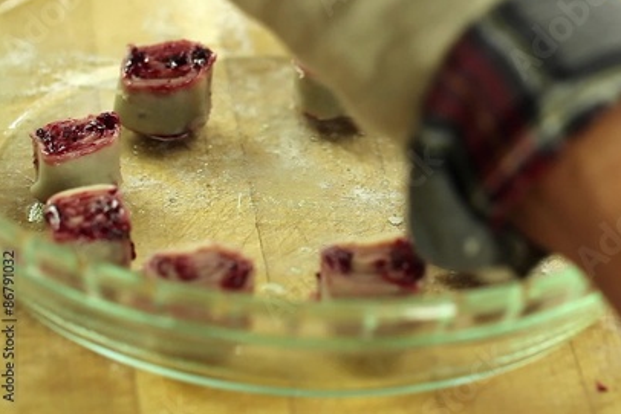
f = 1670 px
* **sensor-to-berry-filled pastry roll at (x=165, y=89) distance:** 28 inches
